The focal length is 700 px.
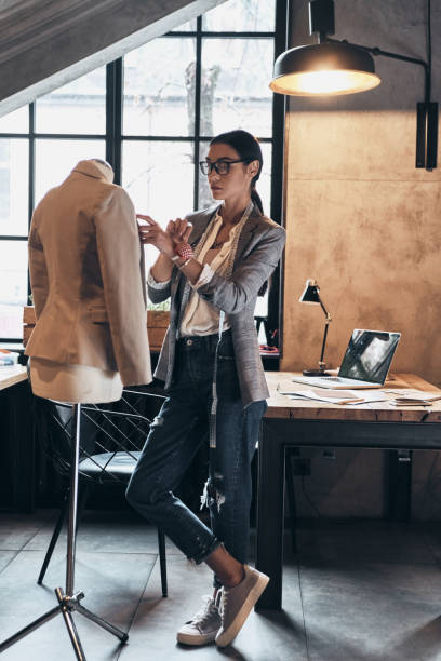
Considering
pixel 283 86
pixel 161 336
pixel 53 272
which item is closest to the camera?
pixel 53 272

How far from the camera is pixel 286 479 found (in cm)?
362

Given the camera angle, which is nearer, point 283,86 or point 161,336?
point 283,86

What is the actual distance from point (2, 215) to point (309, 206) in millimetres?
1826

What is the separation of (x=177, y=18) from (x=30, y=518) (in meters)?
2.78

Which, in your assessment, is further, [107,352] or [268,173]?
[268,173]

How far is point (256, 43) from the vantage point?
4039 mm

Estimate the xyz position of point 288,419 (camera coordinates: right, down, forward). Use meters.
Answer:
(0.26, 0.34, 2.70)

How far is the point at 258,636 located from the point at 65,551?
1171 millimetres

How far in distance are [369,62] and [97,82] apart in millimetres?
1840

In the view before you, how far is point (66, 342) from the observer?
2090 mm

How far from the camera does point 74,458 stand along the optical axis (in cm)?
235

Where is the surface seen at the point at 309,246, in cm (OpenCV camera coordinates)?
(49, -46, 384)

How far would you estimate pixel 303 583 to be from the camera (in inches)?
119

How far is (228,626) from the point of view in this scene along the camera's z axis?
7.99 ft

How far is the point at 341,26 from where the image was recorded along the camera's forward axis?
3.82m

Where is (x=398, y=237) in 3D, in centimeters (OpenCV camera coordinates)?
(97, -51, 382)

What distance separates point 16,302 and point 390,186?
2.26 meters

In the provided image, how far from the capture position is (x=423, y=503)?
3.86 meters

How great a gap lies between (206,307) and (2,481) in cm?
212

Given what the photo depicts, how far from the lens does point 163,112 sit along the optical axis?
13.4ft

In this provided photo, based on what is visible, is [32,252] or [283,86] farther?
[283,86]

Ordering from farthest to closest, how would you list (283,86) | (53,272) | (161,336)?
1. (161,336)
2. (283,86)
3. (53,272)
